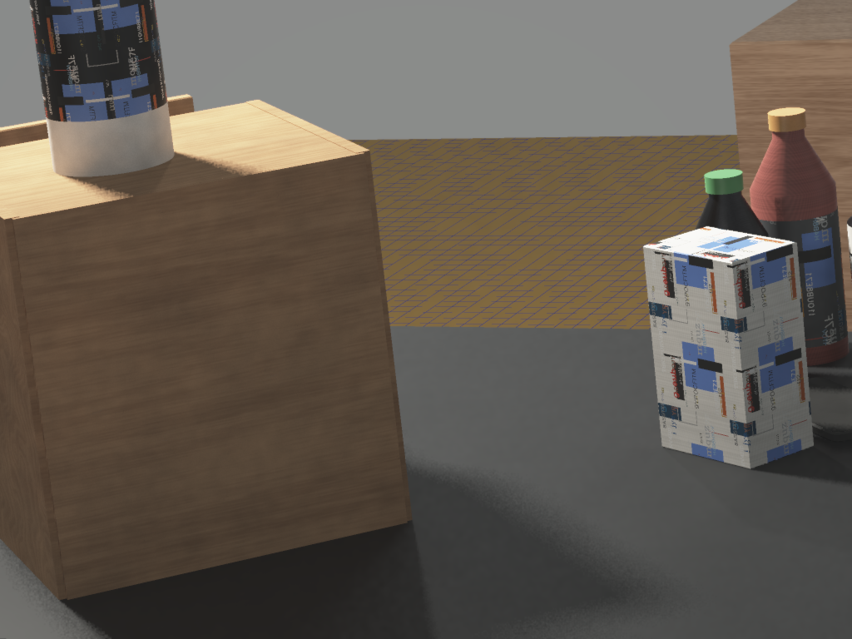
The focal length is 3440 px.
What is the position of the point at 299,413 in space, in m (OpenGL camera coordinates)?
(-0.090, -0.067, -2.441)

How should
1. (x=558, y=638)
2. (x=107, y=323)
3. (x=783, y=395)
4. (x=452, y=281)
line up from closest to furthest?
(x=558, y=638) < (x=107, y=323) < (x=783, y=395) < (x=452, y=281)

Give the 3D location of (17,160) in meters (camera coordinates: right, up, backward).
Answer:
(-0.300, 0.117, -2.527)

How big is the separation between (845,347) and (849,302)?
7.938ft

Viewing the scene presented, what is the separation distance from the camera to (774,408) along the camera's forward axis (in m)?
2.53

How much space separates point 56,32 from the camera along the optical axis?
2.42 metres

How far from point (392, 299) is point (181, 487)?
4065mm

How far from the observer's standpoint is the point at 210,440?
2421 millimetres

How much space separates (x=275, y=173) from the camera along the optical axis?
7.867ft

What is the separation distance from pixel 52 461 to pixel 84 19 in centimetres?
31.1

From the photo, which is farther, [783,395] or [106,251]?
[783,395]

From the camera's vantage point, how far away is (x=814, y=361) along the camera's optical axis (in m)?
2.76

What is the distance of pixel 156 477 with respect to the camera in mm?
2412

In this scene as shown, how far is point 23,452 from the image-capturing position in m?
2.42

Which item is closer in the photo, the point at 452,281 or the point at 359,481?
the point at 359,481

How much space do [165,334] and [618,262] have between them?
165.91 inches

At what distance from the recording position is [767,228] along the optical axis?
2.75m
